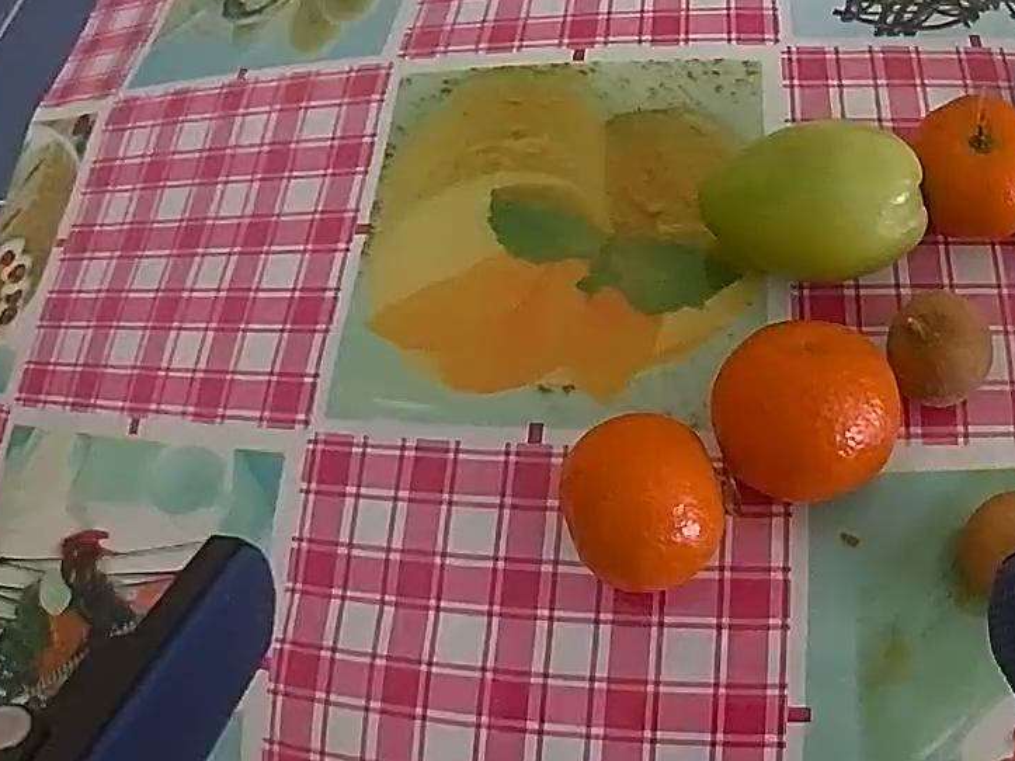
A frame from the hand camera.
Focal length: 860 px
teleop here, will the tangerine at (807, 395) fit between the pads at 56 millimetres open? Yes
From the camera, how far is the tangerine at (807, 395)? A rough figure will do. 17 centimetres, roughly.
